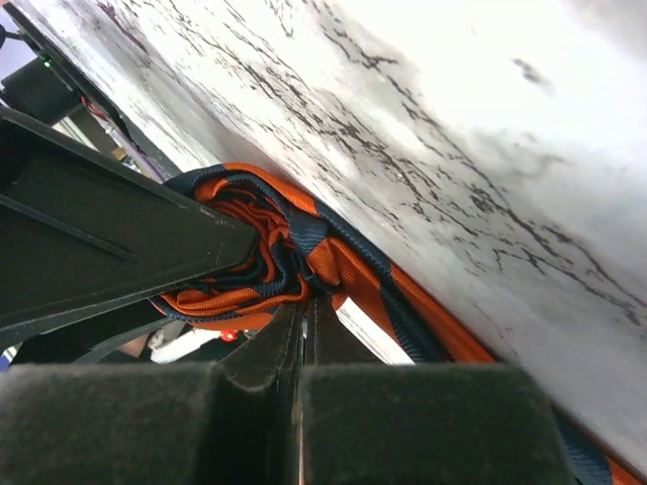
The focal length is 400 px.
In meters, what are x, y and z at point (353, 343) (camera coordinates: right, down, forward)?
(0.006, 0.023, 0.092)

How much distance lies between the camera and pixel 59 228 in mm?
114

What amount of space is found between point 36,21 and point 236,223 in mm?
379

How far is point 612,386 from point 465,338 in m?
0.036

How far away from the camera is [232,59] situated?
0.088 metres

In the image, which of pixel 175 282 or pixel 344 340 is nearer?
pixel 344 340

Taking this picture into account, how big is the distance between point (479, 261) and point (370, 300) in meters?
0.053

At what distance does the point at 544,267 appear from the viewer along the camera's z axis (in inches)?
2.27

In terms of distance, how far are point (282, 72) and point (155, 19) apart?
0.189 ft

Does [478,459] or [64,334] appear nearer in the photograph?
[478,459]

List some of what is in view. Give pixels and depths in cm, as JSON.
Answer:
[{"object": "roll", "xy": [275, 224], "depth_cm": 13.2}]

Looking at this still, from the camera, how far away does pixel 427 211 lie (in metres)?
0.072

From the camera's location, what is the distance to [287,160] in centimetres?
11.0

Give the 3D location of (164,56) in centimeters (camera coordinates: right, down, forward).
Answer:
(-5.2, -6.1, 12.6)

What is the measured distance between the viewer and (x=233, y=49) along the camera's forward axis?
83 mm

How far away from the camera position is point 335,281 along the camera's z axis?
4.87 inches

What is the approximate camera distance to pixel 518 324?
7.7 cm

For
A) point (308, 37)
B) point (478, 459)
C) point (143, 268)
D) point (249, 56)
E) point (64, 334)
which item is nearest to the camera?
point (478, 459)
